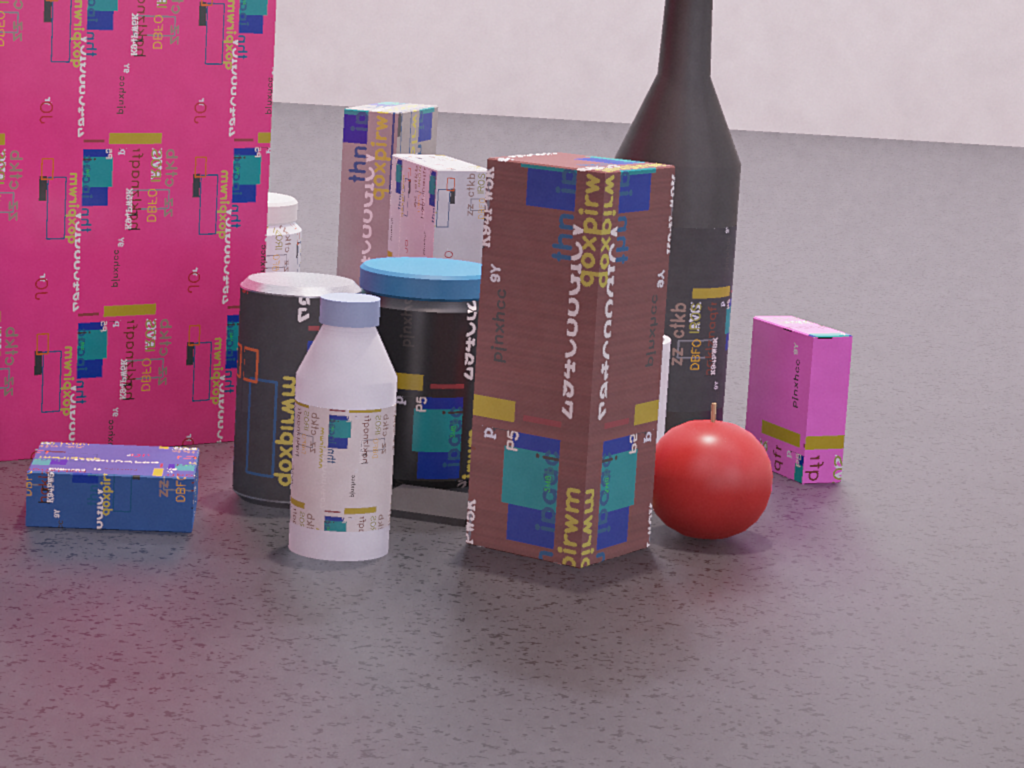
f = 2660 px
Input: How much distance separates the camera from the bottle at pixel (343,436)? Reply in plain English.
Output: Approximately 1.33 m.
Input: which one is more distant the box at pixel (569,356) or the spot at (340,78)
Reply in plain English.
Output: The farther one is the spot at (340,78).
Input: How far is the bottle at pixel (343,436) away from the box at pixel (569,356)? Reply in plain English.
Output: Roughly 0.12 m in a straight line.
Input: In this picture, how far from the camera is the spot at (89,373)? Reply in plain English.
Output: It's about 1.55 m away.
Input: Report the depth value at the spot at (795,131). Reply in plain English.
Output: About 4.36 m.
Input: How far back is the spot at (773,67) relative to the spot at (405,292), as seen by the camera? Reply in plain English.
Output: Close to 2.85 m.
